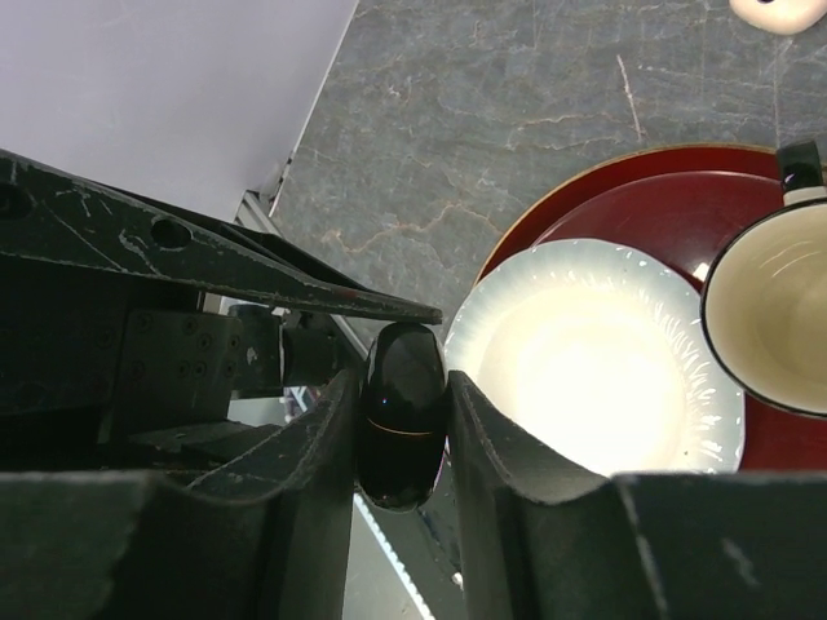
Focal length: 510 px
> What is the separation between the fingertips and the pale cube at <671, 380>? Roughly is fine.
not in the image
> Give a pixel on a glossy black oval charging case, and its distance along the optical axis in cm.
<402, 413>, 12 centimeters
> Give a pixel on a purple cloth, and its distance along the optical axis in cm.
not in the image
